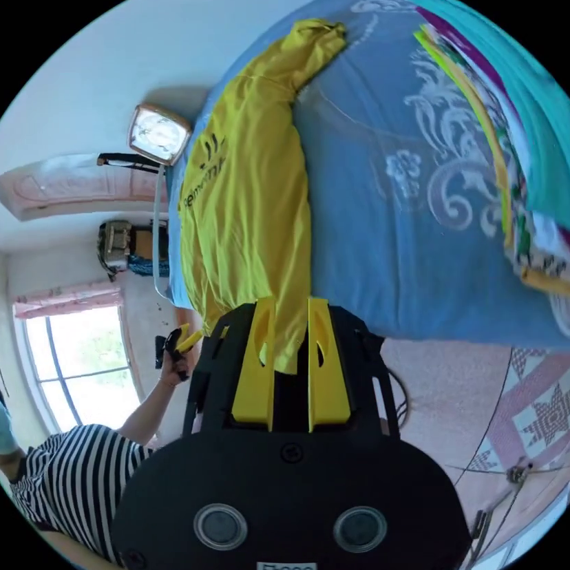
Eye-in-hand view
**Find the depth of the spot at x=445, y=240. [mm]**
approximately 169 millimeters

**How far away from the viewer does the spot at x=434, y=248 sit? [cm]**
approximately 18.0 centimeters

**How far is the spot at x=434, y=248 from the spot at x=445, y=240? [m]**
approximately 0.017 meters

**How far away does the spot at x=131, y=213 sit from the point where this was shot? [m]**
approximately 1.965 meters

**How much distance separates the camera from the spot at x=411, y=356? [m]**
approximately 0.761 meters

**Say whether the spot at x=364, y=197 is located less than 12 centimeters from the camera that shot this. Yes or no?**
no

